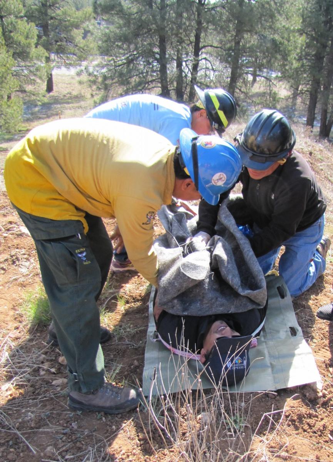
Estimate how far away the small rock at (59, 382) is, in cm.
238.3
